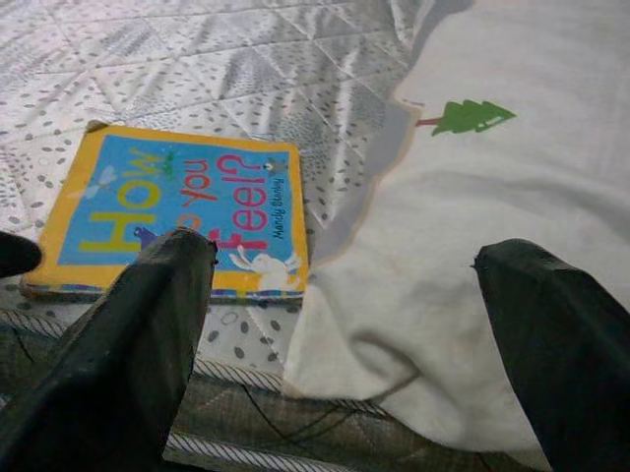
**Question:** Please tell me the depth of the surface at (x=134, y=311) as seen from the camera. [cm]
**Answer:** About 6 centimetres from the camera.

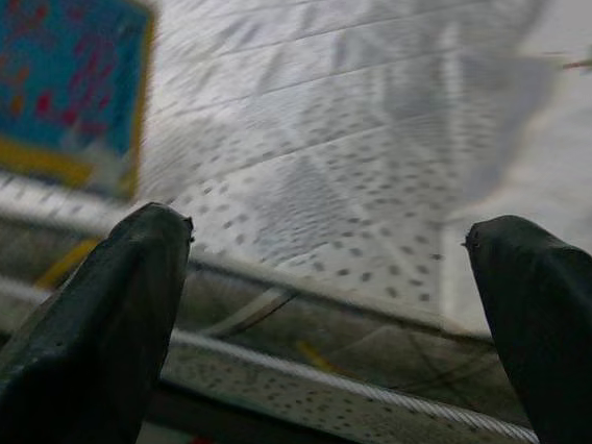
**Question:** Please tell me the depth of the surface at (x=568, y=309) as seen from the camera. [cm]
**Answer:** About 7 centimetres from the camera.

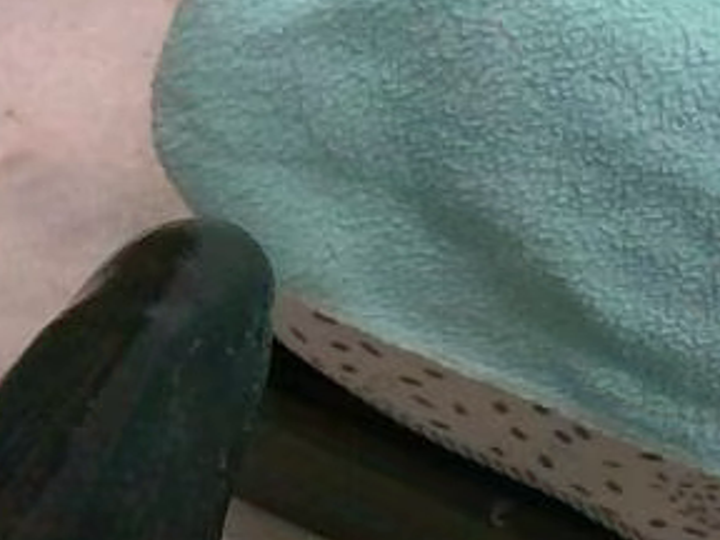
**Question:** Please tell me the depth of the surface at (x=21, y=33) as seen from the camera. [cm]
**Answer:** About 68 centimetres from the camera.

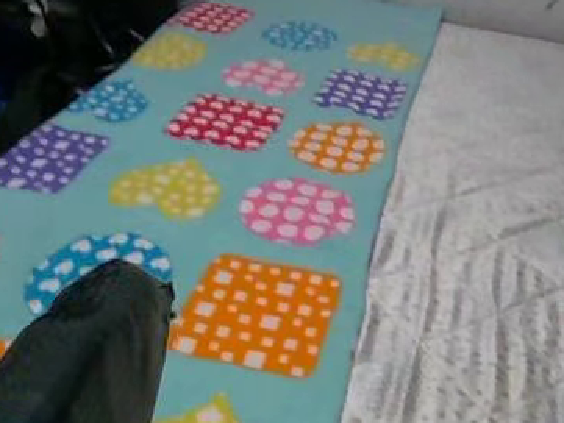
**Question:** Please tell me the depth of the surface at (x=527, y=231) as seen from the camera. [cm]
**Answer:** About 71 centimetres from the camera.

